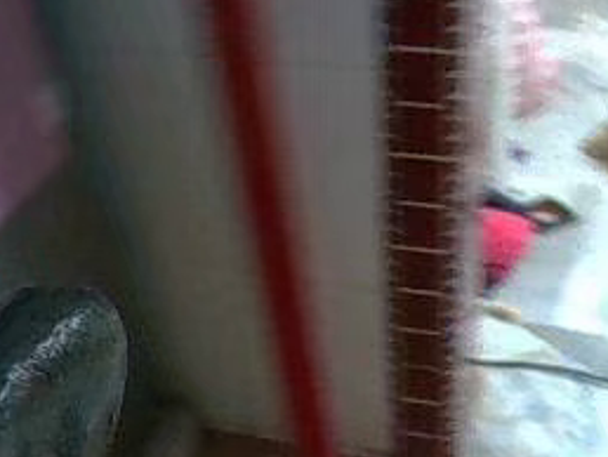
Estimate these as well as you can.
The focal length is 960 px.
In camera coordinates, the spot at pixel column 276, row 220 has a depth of 14.2 inches.
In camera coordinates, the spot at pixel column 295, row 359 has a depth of 15.7 inches.
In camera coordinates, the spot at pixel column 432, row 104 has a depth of 33.9 inches.
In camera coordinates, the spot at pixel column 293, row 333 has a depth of 15.4 inches.
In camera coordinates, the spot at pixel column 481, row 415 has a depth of 46.6 inches.
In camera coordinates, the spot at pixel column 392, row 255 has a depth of 37.5 inches.
